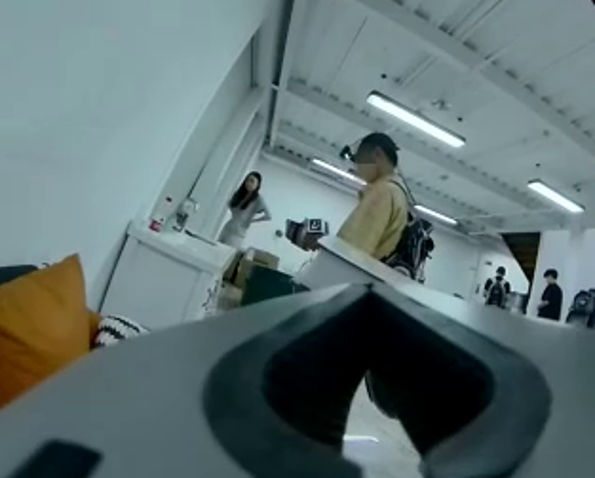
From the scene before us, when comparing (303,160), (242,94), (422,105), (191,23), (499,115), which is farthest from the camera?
(303,160)

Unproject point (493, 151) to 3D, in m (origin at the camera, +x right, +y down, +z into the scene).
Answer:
(2.330, -0.932, 2.788)

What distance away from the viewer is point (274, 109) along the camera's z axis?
3.62 m

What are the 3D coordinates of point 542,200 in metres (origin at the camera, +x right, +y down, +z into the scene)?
(3.614, -0.327, 3.320)

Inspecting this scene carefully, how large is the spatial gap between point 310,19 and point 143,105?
1785 mm

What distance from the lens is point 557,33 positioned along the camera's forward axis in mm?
1009

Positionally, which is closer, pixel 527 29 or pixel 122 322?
pixel 122 322

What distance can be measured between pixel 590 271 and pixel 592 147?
2.45 meters

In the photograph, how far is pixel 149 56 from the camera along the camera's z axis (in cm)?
80.0

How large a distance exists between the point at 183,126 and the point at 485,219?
4.40m

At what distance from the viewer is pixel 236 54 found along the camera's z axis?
4.987 ft

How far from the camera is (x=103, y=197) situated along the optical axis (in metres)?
1.02

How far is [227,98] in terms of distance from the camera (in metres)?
2.49

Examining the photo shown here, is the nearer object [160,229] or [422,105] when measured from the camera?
[160,229]

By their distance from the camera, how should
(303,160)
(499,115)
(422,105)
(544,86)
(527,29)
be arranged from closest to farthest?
(527,29) → (544,86) → (499,115) → (422,105) → (303,160)

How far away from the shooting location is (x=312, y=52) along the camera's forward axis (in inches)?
93.17

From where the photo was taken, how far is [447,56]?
1533 millimetres

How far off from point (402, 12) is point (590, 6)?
4.144ft

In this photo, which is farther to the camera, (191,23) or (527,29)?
(527,29)

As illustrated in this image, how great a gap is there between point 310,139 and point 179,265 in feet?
10.23

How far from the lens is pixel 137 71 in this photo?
2.619ft

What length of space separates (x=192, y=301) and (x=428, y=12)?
2.28 m

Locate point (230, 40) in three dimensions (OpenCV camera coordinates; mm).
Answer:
(-415, -1031, 1316)
